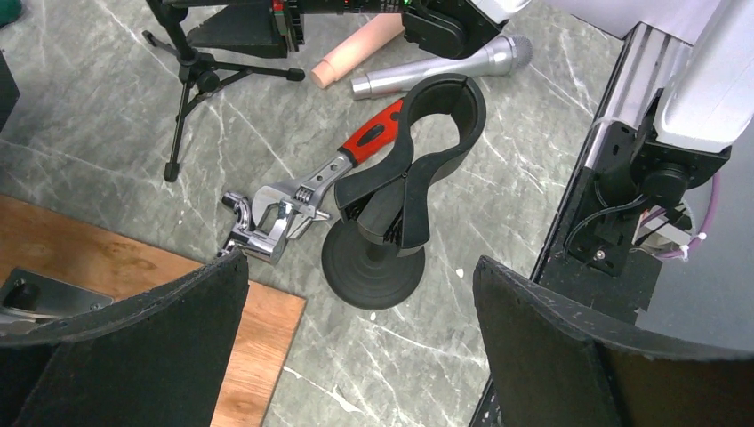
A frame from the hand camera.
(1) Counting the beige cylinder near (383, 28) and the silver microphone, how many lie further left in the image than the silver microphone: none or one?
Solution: one
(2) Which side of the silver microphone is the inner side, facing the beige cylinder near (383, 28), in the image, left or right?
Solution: left
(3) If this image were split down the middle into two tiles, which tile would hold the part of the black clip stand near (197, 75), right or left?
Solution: left
